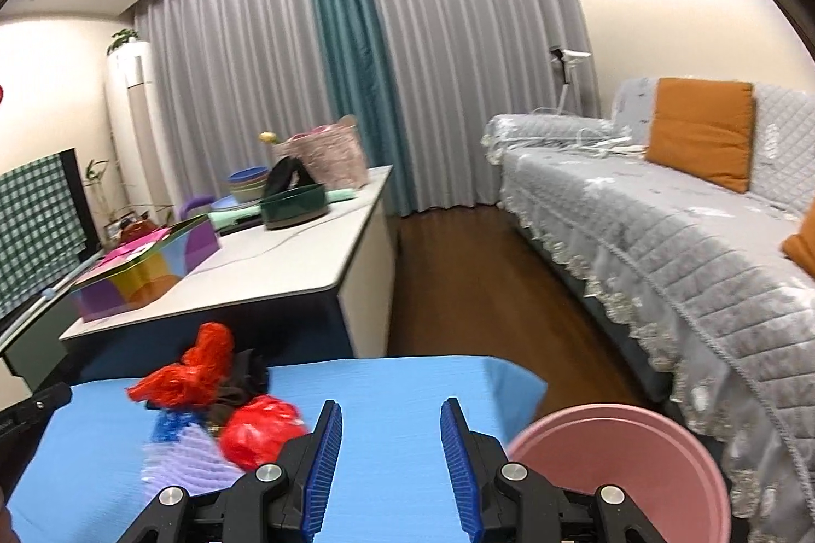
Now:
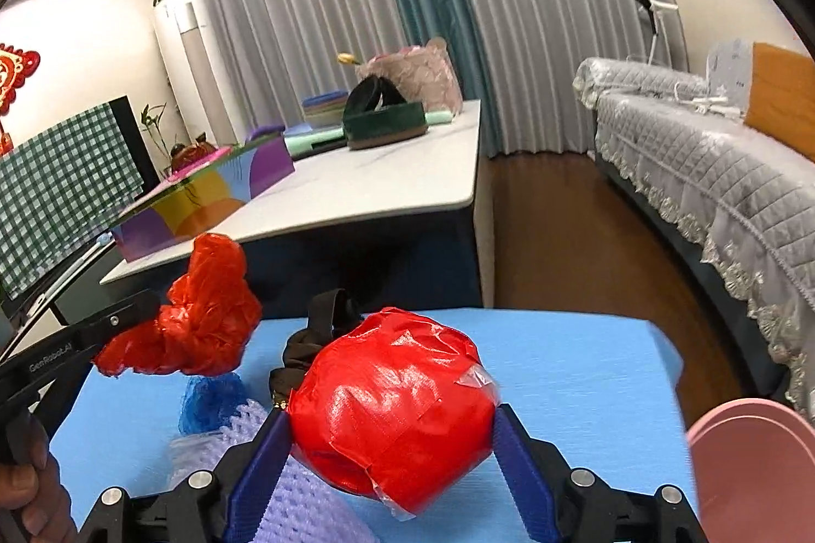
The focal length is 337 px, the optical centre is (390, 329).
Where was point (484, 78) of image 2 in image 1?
[400, 140]
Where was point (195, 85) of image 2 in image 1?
[136, 142]
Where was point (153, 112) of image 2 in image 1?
[97, 167]
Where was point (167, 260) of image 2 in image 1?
[121, 324]
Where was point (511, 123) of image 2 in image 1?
[425, 182]
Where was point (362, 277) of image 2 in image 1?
[268, 339]
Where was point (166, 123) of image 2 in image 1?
[108, 179]
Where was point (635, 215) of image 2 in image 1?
[537, 259]
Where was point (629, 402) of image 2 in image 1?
hidden
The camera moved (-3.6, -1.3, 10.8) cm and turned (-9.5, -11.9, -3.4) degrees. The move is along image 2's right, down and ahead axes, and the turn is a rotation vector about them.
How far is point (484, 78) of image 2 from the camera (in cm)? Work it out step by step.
Match in image 1: (400, 140)
Lens distortion: too large to triangulate
Estimated depth ~ 144.5 cm
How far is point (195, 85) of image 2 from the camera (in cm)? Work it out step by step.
Match in image 1: (136, 142)
Lens distortion: too large to triangulate
Estimated depth ~ 131.2 cm
